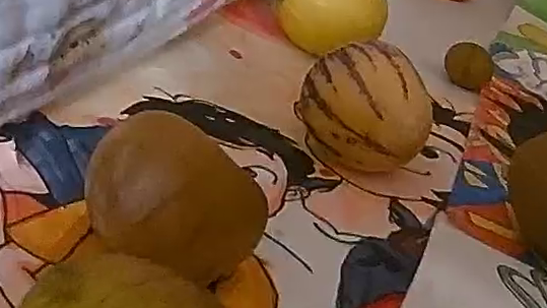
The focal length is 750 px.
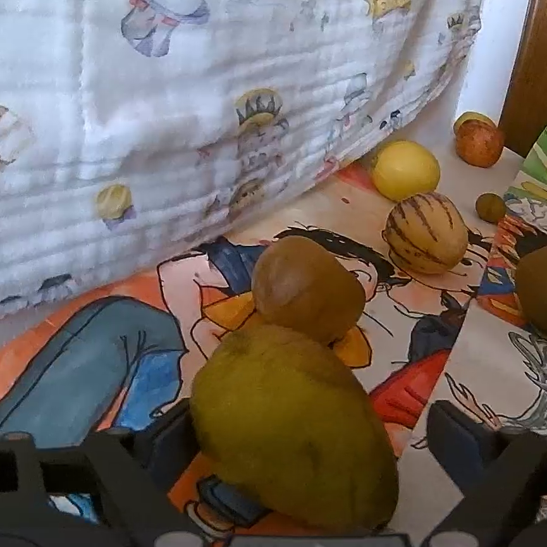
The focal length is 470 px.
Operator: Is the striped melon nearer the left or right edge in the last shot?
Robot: right
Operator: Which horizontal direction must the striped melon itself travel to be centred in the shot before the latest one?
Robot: left
